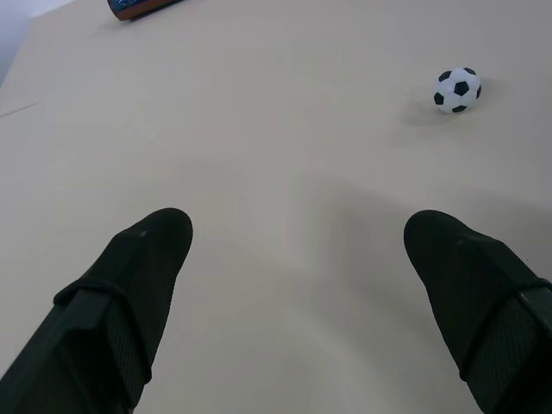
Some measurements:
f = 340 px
the spot at (498, 324) range from camera:
6.4 centimetres
the spot at (304, 267) depth value:
14.8 centimetres
distance between the spot at (304, 267) and the spot at (498, 324):
8.9 centimetres
measured distance the spot at (427, 279) to the spot at (308, 385):
5.4 centimetres
the spot at (125, 379) camera distance:
6.3 centimetres
